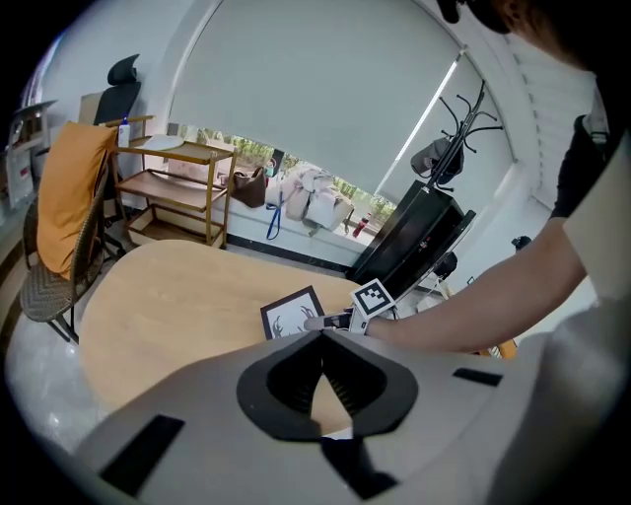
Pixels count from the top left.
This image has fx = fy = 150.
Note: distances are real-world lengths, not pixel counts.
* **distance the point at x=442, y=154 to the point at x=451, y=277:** 1965 millimeters.
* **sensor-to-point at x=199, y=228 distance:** 912 millimeters.
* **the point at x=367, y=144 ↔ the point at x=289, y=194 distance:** 679 millimeters.
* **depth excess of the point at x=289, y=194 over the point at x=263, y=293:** 538 millimeters.
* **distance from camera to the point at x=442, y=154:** 560 millimeters.
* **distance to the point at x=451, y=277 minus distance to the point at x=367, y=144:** 836 millimeters.
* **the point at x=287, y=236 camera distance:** 1094 millimeters.
